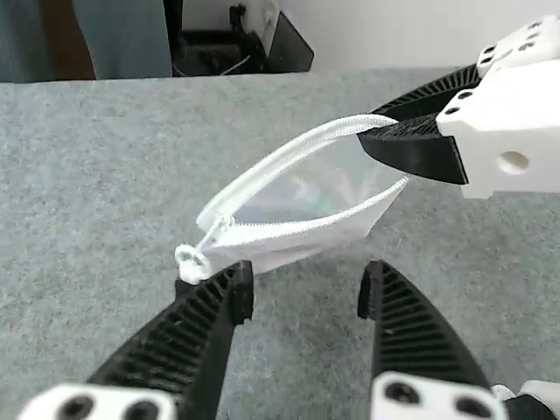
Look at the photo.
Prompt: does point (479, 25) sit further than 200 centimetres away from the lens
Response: Nope.

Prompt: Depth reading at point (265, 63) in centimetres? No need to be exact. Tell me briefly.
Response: Roughly 171 centimetres from the viewpoint.

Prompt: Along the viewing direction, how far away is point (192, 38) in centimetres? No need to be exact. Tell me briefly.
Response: Around 186 centimetres.

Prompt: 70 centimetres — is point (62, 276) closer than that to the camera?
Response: Yep.

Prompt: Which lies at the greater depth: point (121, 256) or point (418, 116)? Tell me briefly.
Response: Point (121, 256), by depth.

